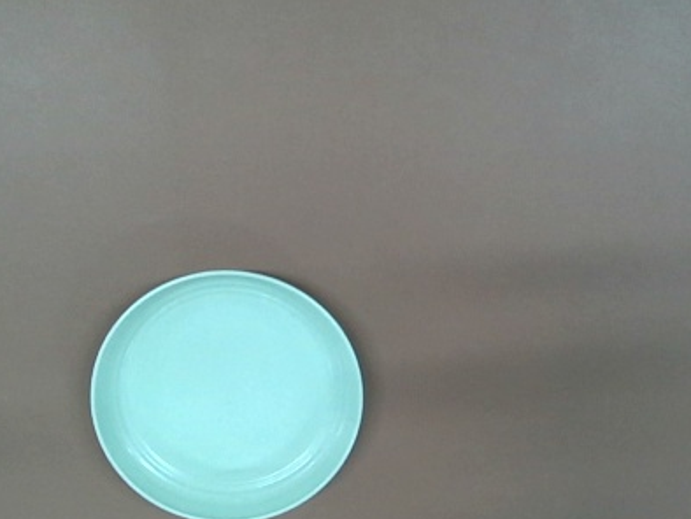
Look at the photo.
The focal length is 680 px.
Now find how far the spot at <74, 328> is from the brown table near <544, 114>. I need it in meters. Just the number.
0.377

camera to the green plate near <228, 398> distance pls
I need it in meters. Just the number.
0.511

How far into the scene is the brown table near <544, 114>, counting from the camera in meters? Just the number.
0.499

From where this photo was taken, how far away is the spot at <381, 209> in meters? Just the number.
0.499

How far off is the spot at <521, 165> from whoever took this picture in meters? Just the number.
0.504

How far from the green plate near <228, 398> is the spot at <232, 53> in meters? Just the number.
0.251

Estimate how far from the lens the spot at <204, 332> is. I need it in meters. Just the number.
0.500

